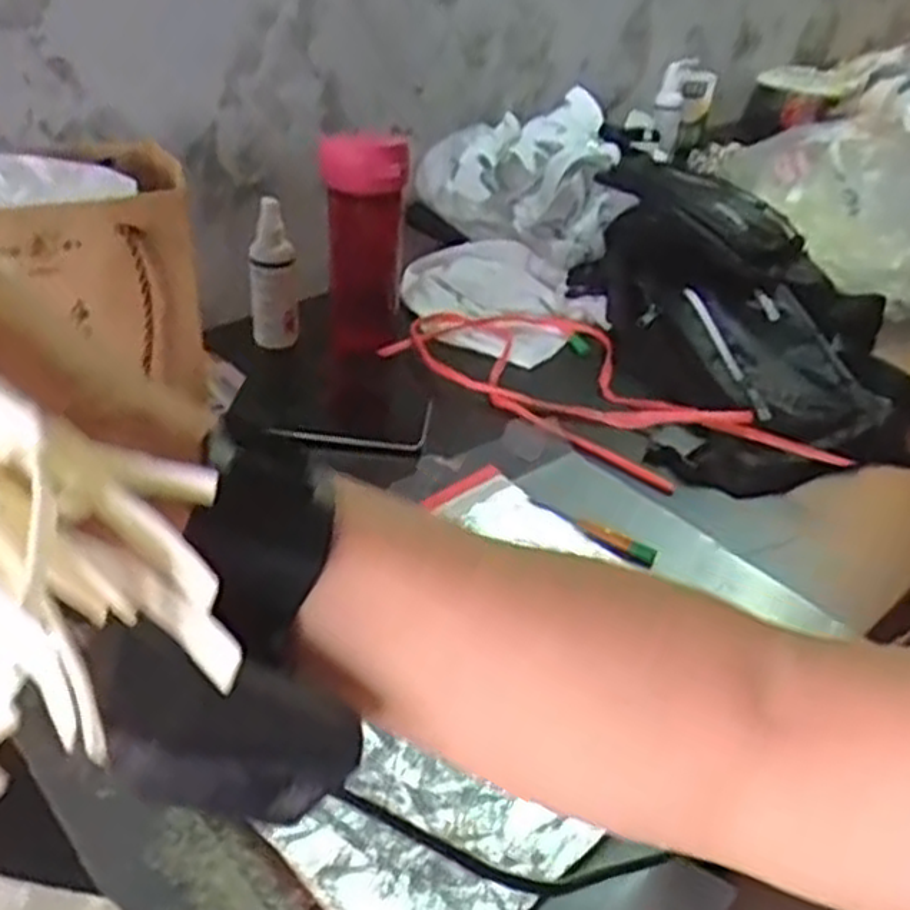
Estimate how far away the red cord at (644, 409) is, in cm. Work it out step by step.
Opposite edges: (380, 349), (852, 465)
True span: about 41.7 cm
Span in the image = sqrt((852 - 380)^2 + (465 - 349)^2) = 486 px
Focal length: about 950 px
Depth = focal length * true span / span in the image = 950 * 41.7 / 486 = 81.5 cm
